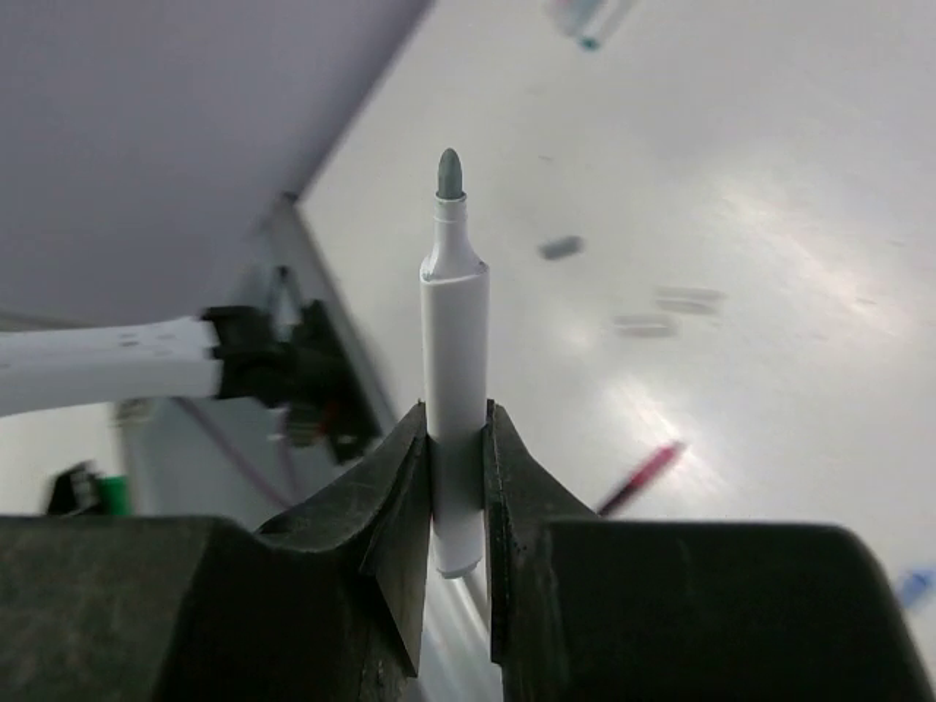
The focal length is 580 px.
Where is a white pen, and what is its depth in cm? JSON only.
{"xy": [454, 274], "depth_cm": 10.5}
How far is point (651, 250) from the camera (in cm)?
42.8
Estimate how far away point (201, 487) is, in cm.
81.3
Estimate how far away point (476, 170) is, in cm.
55.9
